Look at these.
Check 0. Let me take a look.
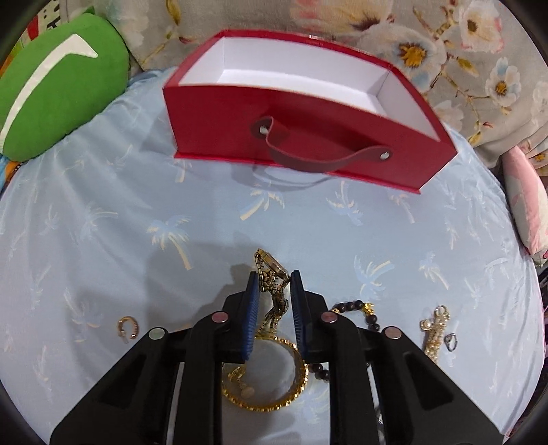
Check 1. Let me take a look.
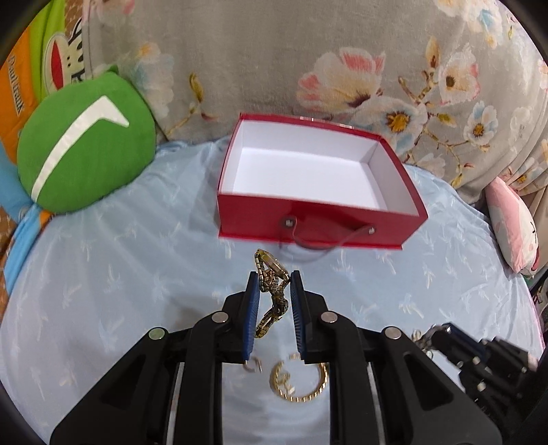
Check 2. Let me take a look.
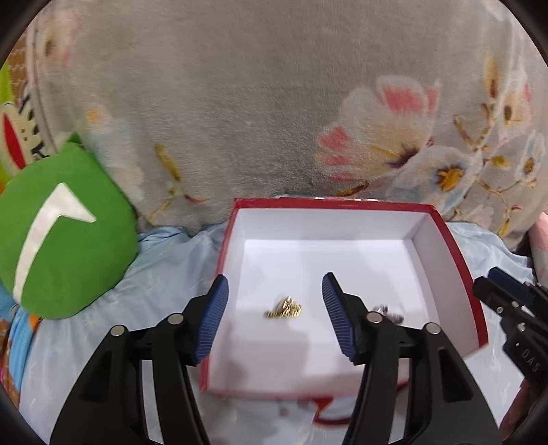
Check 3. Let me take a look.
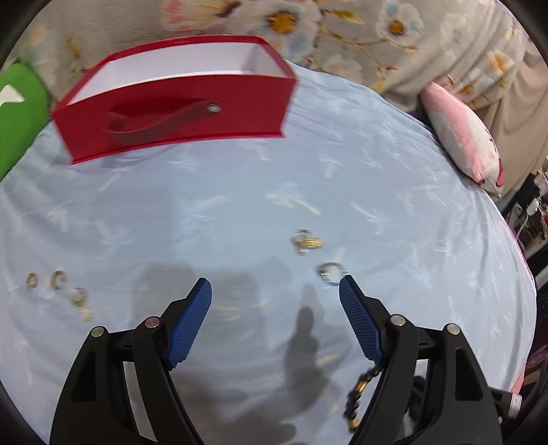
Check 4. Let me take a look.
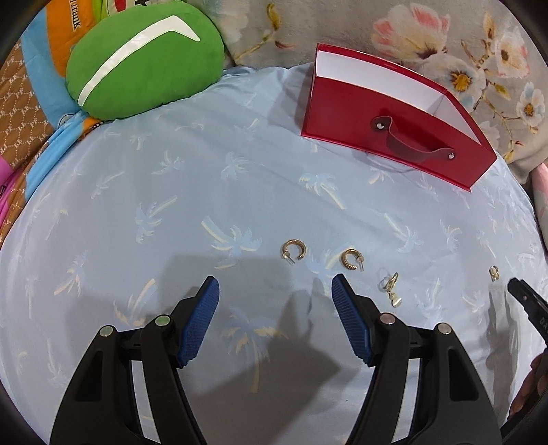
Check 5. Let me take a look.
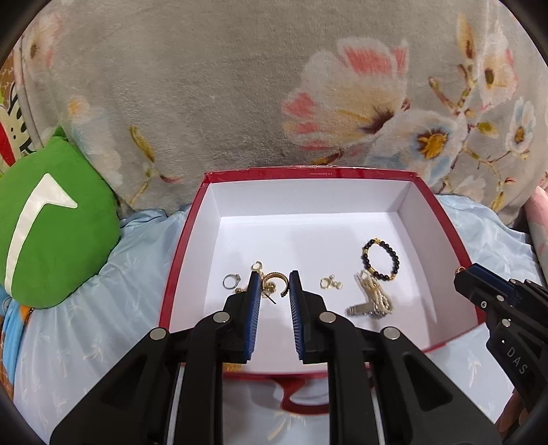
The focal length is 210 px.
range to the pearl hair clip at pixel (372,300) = 0.230 metres
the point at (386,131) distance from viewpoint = 0.271 metres
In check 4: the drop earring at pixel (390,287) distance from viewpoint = 0.147 metres
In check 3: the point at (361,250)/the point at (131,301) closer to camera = the point at (131,301)
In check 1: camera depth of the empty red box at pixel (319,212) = 0.272 metres
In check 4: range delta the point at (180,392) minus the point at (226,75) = -0.381 metres
